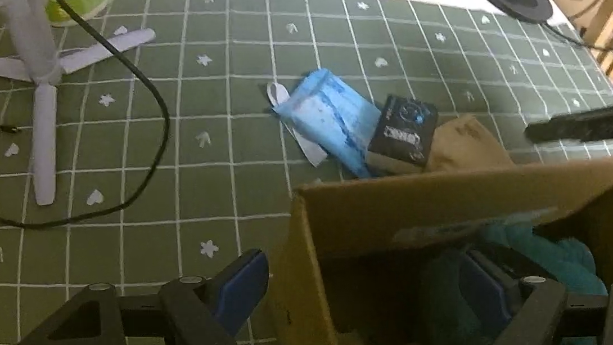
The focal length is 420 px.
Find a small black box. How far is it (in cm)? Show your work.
Position in the image: (403, 135)
Endpoints: (375, 130), (431, 142)
Span in pixels = √((431 - 375)² + (142 - 130)²) = 57 px
Actual span ≈ 4.9 cm
Distance = focal length · actual span / span in pixels = 420 · 4.9 / 57 = 36.1 cm
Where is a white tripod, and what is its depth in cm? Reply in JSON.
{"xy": [41, 59], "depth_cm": 27.4}
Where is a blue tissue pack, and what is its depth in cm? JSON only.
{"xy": [325, 108], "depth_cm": 38.1}
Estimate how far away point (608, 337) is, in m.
0.07
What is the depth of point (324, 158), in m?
0.37
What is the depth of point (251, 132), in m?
0.37
